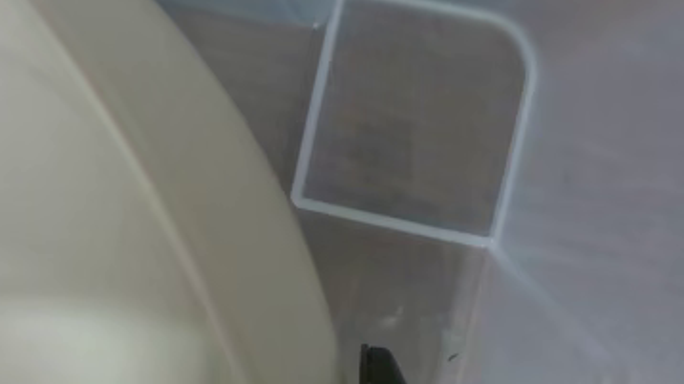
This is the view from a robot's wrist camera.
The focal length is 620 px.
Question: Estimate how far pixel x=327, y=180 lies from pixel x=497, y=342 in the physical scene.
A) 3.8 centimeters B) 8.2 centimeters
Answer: B

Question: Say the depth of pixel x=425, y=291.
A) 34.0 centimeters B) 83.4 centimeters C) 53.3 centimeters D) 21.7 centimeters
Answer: D

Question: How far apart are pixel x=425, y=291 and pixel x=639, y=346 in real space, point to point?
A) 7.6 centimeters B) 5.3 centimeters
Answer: A

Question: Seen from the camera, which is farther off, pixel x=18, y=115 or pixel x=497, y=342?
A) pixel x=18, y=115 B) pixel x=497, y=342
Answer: B

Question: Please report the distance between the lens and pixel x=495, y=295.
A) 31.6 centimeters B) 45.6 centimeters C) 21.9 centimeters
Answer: C

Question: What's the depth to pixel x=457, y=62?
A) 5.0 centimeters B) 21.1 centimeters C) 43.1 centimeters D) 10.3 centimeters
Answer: B

